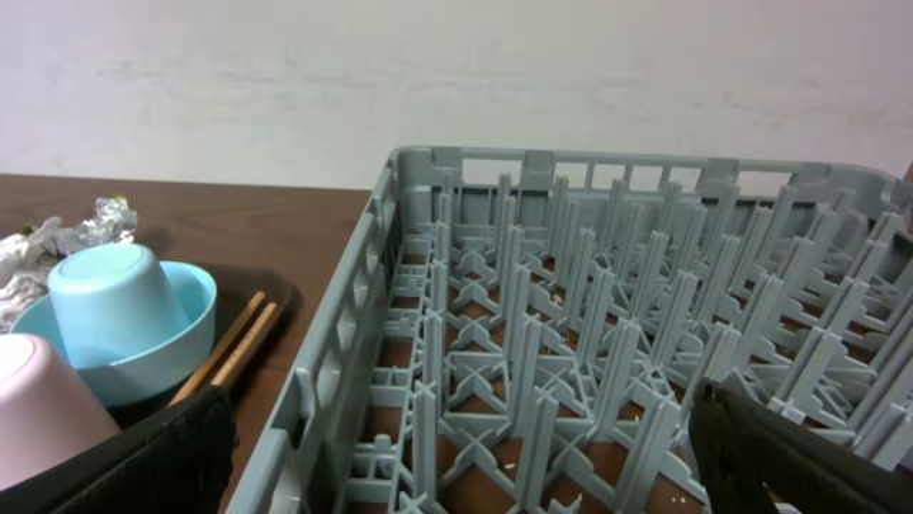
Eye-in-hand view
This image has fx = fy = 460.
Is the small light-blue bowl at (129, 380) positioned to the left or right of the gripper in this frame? left
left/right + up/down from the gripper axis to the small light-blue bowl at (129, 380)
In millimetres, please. left 197, then down 113
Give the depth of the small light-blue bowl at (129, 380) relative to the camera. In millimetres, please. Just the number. 278
